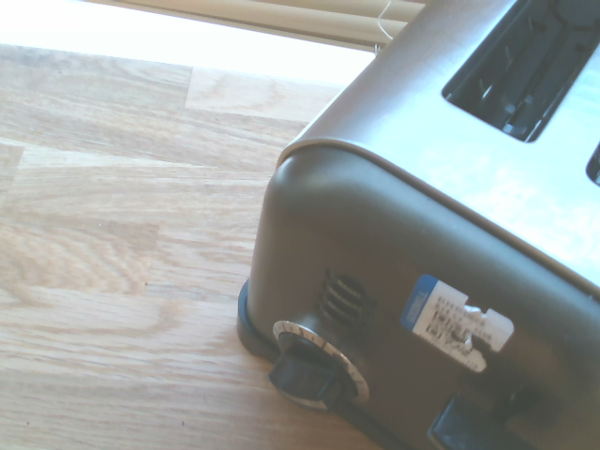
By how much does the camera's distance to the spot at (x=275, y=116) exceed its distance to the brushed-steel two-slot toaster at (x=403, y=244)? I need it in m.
0.249 m
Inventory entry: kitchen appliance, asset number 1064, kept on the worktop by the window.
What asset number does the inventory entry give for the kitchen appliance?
1064
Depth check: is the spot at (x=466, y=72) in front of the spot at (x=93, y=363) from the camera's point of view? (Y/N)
Y
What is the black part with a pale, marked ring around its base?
A control knob
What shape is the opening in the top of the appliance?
It is a long rectangular slot with rounded corners.
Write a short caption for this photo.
Metal toaster on a wooden worktop
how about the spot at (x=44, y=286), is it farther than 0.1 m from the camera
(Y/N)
Y
